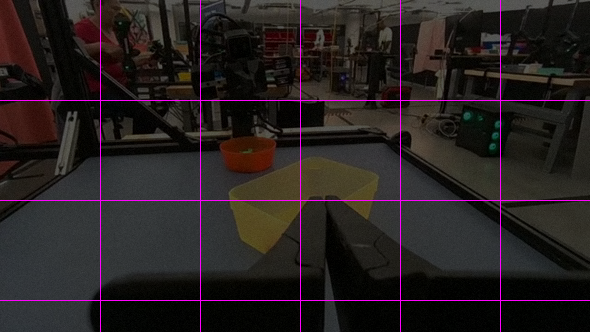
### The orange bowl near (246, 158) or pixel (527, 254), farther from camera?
orange bowl near (246, 158)

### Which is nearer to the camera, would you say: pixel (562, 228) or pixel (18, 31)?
pixel (562, 228)

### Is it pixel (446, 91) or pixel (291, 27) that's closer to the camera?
pixel (446, 91)

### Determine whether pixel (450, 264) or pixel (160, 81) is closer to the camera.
pixel (450, 264)

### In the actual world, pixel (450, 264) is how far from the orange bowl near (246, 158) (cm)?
39

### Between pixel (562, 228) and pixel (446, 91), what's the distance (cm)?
246

